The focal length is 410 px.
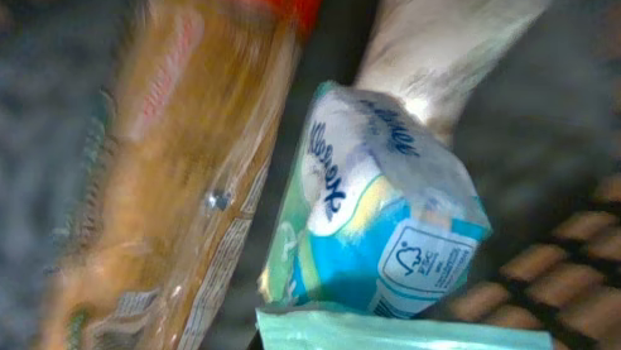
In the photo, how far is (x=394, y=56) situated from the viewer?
170mm

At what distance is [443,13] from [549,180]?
11.8 cm

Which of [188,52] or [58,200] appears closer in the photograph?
[188,52]

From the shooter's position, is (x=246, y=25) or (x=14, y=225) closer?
(x=246, y=25)

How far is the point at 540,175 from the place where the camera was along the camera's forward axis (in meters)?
0.220

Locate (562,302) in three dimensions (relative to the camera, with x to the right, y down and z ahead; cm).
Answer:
(11.5, 5.8, 17.5)

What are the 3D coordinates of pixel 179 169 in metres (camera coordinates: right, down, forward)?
(-0.049, -0.002, 0.161)

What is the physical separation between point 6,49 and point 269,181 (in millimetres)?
126

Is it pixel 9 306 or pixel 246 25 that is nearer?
pixel 246 25

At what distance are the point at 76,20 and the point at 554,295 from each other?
25.0 cm

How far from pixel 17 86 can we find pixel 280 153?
0.122 m

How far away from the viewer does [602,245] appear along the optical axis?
185 millimetres

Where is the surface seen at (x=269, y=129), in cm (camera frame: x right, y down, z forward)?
(-1.6, -1.8, 16.8)

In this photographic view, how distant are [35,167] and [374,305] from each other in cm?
19.6

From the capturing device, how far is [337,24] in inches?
7.92

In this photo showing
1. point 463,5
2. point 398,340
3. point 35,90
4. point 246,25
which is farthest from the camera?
point 35,90

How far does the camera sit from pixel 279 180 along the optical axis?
8.50 inches

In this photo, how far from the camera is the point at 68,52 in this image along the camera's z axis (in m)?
0.195

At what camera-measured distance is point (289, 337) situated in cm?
6.8

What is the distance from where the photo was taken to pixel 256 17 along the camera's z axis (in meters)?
0.151

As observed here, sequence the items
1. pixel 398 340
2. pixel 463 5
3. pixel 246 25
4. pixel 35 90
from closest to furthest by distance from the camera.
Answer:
pixel 398 340 < pixel 246 25 < pixel 463 5 < pixel 35 90

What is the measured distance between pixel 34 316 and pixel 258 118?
162 mm

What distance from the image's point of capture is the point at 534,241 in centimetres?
21.6
